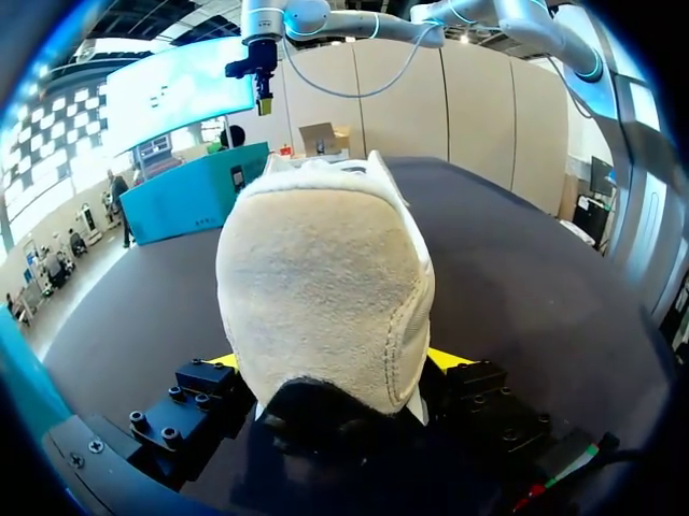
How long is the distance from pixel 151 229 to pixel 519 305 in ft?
2.113

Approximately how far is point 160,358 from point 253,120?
2696mm

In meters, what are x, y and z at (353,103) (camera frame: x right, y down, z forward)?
(0.109, -1.527, 1.787)

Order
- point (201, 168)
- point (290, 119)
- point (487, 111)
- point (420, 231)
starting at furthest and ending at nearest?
1. point (290, 119)
2. point (487, 111)
3. point (201, 168)
4. point (420, 231)

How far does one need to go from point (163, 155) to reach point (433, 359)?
3.582m

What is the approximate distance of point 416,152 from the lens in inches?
75.35

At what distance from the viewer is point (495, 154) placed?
1.715 m

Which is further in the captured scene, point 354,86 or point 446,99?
point 354,86

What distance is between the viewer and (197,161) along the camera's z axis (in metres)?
0.311

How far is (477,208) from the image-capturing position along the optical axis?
0.345m

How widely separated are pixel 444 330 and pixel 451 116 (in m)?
2.258

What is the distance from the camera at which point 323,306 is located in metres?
0.053

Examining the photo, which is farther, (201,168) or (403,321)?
(201,168)

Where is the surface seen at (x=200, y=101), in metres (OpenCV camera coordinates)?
(-0.896, -1.026, 0.954)

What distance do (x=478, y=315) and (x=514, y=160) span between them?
2528 mm

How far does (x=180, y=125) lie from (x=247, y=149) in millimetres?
1084

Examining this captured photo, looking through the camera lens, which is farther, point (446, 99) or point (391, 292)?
point (446, 99)

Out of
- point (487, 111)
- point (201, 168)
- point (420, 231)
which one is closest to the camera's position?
point (420, 231)

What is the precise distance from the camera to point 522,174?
1.742 m

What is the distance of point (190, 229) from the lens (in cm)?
38.4

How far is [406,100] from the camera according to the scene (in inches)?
64.61

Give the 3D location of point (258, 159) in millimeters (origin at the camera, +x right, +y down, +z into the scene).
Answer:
(-229, -286, 551)

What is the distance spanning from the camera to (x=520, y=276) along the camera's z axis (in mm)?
185
